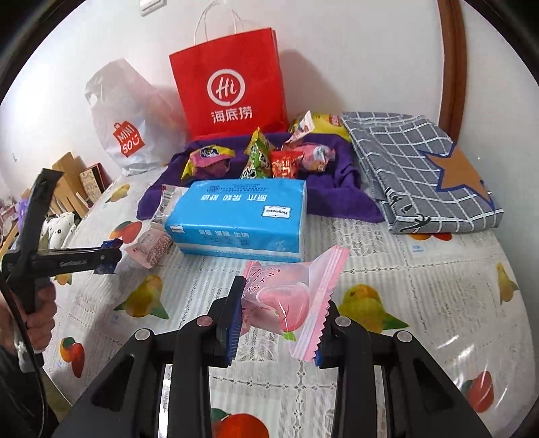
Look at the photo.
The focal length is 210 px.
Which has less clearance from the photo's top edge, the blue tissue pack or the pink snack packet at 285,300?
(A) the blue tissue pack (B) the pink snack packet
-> A
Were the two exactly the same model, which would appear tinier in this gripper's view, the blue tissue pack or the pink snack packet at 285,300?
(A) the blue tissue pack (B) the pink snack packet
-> A
